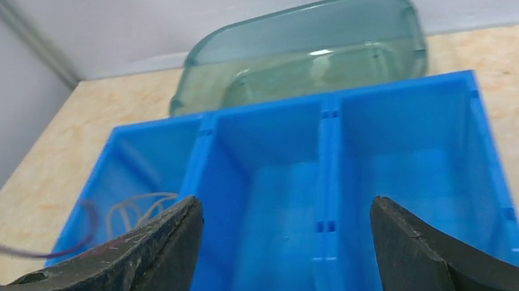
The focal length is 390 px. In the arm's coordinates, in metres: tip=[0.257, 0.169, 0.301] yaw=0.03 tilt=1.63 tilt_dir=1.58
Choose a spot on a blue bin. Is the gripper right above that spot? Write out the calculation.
Blue bin: at (285, 163)
Going straight down, the gripper lands: below the picture
Gap right in the picture ≈ -0.094 m
Gap up in the picture ≈ 0.268 m
Picture right, in the arm's axes = (cos(yaw), sin(yaw)) = (cos(0.03), sin(0.03)) = (1.000, 0.030)
Picture up, in the arm's axes = (-sin(yaw), cos(yaw)) = (-0.030, 1.000)
Move = gap right * picture right + gap up * picture up = -0.094 * (1.000, 0.030) + 0.268 * (-0.030, 1.000) = (-0.102, 0.265) m
Goal = tip + move = (0.257, 0.169) + (-0.102, 0.265) = (0.155, 0.434) m
Length of the move = sqrt((-0.102)^2 + 0.265^2) = 0.284 m
Lined up (within 0.02 m)? 0.284 >= 0.02, so no
